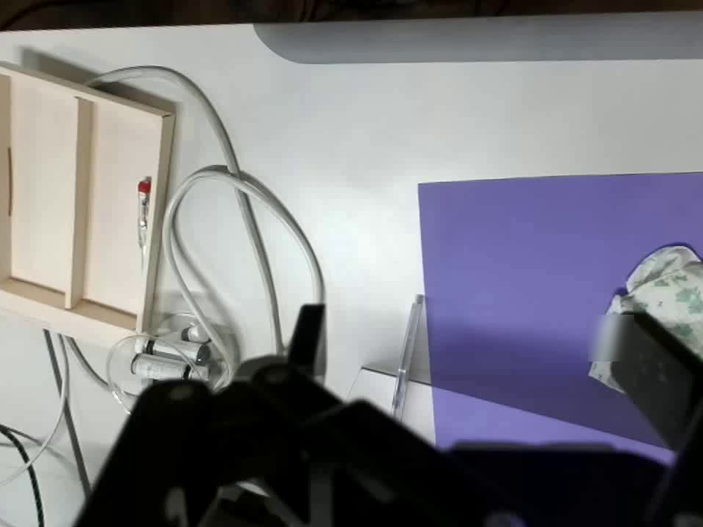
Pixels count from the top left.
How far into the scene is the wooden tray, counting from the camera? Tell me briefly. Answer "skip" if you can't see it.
The depth is 601mm.
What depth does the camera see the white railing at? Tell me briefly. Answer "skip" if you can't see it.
skip
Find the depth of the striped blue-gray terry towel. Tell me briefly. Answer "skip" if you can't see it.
skip
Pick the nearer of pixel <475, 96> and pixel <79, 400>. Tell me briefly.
Pixel <475, 96> is closer.
